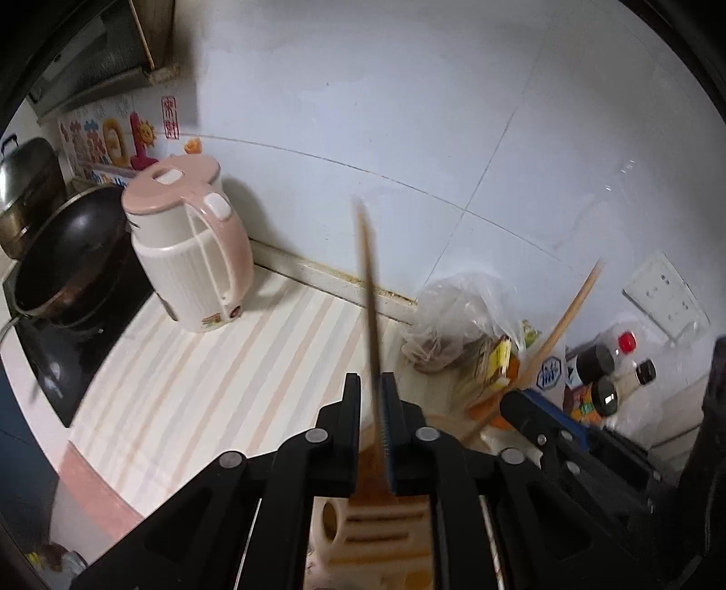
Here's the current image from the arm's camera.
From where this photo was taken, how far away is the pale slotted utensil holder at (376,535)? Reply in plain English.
The image puts the pale slotted utensil holder at (376,535) at a depth of 12.7 centimetres.
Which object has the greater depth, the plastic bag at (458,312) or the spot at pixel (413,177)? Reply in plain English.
Between the plastic bag at (458,312) and the spot at pixel (413,177), the object deeper in the scene is the plastic bag at (458,312).
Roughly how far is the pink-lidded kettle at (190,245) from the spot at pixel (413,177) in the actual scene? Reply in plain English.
The real-world distance between the pink-lidded kettle at (190,245) and the spot at pixel (413,177) is approximately 25.9 centimetres.
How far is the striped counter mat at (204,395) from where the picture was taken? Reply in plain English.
The striped counter mat at (204,395) is at a depth of 32.7 centimetres.
